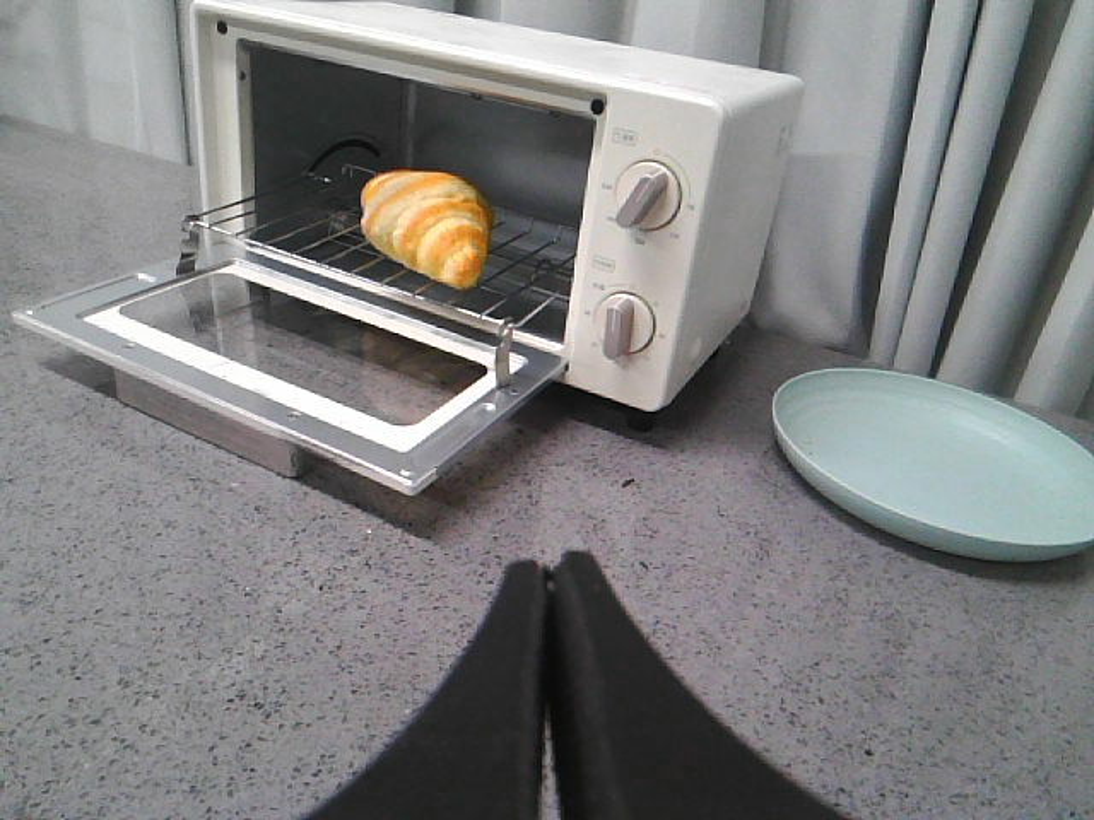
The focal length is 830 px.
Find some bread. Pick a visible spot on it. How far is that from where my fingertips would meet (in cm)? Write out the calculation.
Where the fingertips would meet: pixel (558, 619), depth ≈ 11.7 cm
Bread: pixel (428, 217), depth ≈ 51.3 cm
Forward = object depth - fingertip depth = 51.3 - 11.7 = 39.6 cm
Right of the fingertips ≈ -7.8 cm
Down from the fingertips ≈ -13.9 cm
Total distance = √(forward² + right² + down²) = √(39.6² + (-7.8)² + (-13.9)²) = 42.7 cm
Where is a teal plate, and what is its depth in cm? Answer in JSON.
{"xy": [935, 462], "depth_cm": 53.3}
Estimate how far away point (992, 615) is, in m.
0.410
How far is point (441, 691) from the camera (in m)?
0.080
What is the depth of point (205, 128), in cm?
57.5
